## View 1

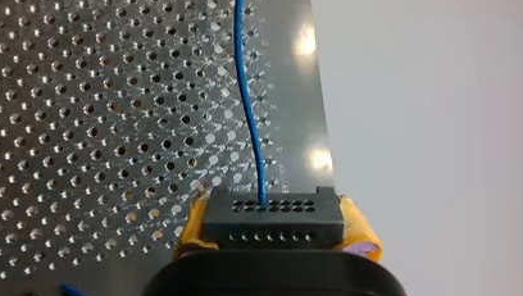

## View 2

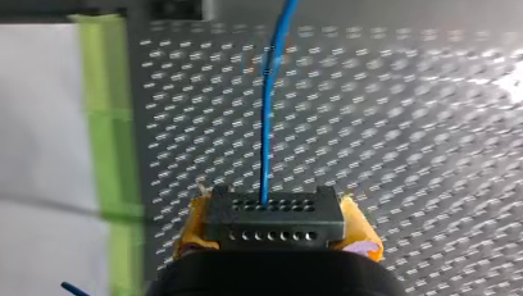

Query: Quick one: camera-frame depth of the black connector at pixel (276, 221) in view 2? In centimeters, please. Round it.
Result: About 11 centimeters
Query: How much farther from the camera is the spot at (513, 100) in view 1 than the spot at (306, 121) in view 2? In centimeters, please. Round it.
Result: 6 centimeters
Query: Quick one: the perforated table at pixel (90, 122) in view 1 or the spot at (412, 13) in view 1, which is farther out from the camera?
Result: The spot at (412, 13) in view 1
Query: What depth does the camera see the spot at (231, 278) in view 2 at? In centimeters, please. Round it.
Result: About 8 centimeters
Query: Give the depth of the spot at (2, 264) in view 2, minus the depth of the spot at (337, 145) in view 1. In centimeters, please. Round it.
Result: 11 centimeters
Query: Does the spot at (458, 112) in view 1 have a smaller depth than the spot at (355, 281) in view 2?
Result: No
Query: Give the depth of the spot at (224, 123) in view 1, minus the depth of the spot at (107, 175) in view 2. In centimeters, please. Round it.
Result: -6 centimeters
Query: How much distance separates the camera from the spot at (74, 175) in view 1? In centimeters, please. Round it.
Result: About 34 centimeters
